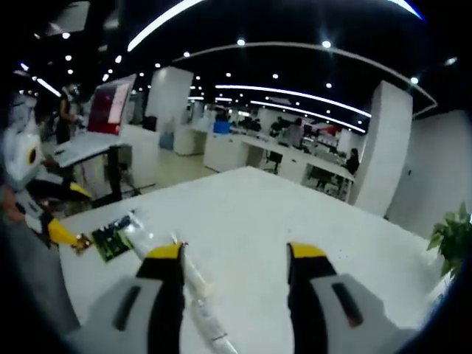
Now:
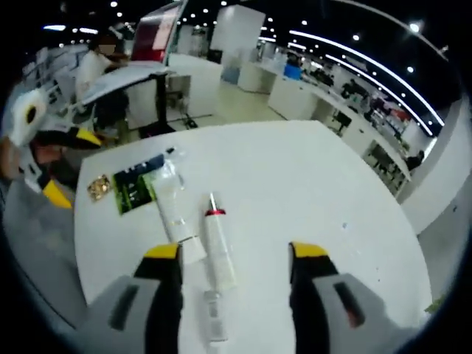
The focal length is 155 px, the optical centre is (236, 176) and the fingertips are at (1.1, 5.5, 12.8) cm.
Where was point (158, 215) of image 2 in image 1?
[138, 259]
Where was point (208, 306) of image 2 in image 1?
[199, 309]
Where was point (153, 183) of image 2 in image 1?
[127, 236]
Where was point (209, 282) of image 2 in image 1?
[192, 296]
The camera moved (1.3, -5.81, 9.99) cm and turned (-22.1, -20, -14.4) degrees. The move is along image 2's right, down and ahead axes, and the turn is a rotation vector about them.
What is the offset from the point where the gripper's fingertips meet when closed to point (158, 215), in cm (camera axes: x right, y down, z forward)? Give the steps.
In image 1: (138, 259)
Lens distortion: too large to triangulate
Depth: about 25.6 cm
Right of the camera: about -14.4 cm
Down from the camera: about 7.4 cm
Offset = (right, down, depth) - fingertips = (-14.4, 7.4, 25.6) - (1.1, 5.5, 12.8) = (-15.5, 1.9, 12.8) cm
If I closed now, would that point be between the fingertips? no
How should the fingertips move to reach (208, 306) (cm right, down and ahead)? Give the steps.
In image 1: (199, 309)
Lens distortion: noticeable, but triangulation still works here
With the camera's turn undone = (199, 309) rotated by (22.1, 20, 14.4) degrees = (237, 221)
Parallax in y = 221 - 306 = -85 px
Pixels from centre = 221 - 176 = 45 px
Depth = (focal length * move down - pixels from centre * move ahead) / parallax = (155 * (-5.81) - 45 * 9.99) / (-85) = (-900.55 - 449.55) / (-85) = -1350.1 / (-85) = 15.9 cm
Right of the camera: about -4.0 cm
Down from the camera: about 18.6 cm
Offset = (right, down, depth) - fingertips = (-4.0, 18.6, 15.9) - (1.1, 5.5, 12.8) = (-5.1, 13.1, 3.1) cm
If I closed now, would that point be between the fingertips? no
